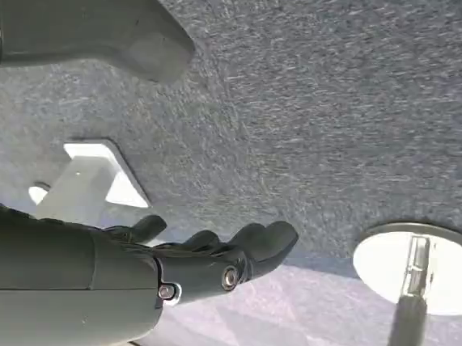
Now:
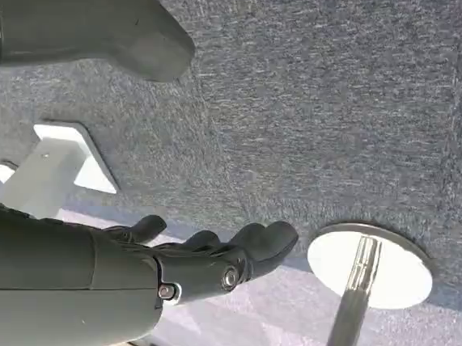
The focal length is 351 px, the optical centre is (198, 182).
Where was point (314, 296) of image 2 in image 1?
[363, 304]
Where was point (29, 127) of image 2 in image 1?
[60, 147]
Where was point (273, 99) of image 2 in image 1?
[307, 96]
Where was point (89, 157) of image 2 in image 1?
[119, 172]
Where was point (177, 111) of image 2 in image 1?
[206, 118]
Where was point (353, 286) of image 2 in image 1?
[408, 292]
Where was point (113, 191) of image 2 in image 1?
[145, 205]
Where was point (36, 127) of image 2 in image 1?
[66, 146]
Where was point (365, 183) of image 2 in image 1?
[413, 178]
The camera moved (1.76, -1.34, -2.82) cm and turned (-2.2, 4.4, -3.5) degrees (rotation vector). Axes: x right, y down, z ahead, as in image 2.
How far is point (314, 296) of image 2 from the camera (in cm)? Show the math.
In image 1: (363, 304)
Lens distortion: small
With the camera's turn undone = (363, 304) rotated by (2.2, -4.4, 3.5) degrees = (322, 294)
Parallax in x = 322 - 314 = 8 px, too small to triangulate
Depth ~ 119.4 cm
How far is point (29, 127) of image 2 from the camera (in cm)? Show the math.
In image 1: (60, 147)
Lens distortion: small
With the camera's turn undone = (60, 147) rotated by (2.2, -4.4, 3.5) degrees = (30, 122)
Parallax in y = 122 - 127 = -5 px, too small to triangulate
Depth ~ 137.5 cm
